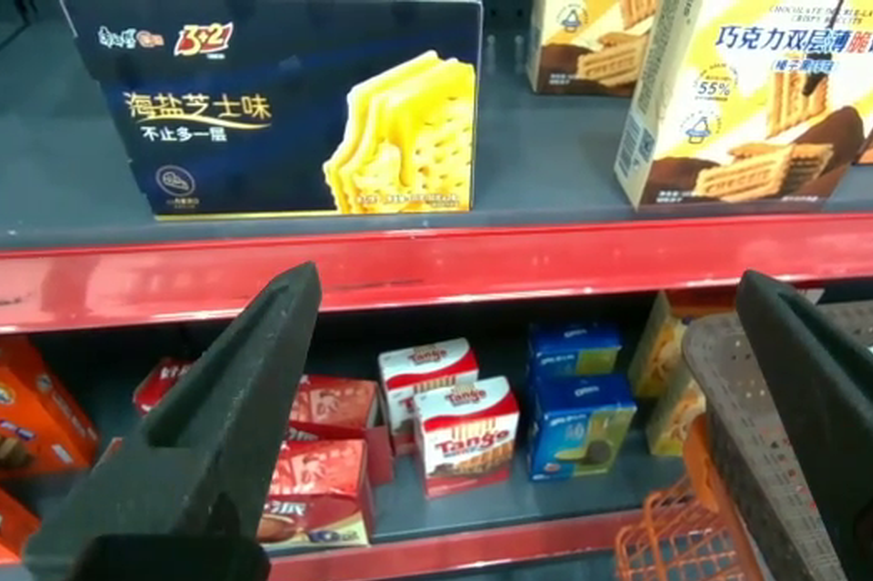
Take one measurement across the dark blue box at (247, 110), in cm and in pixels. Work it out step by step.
True span ≈ 16.2 cm
Opposite edges: (109, 110), (476, 110)
Apparent span = 476 - 109 = 367 px
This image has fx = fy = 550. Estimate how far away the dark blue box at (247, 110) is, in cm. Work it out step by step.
Depth = focal length × true span / apparent span = 550 × 16.2 / 367 = 24.3 cm
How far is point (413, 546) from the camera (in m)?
0.612
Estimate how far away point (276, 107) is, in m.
0.246
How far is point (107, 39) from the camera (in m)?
0.218
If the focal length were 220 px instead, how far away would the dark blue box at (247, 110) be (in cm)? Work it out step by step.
Depth = focal length × true span / apparent span = 220 × 16.2 / 367 = 9.7 cm
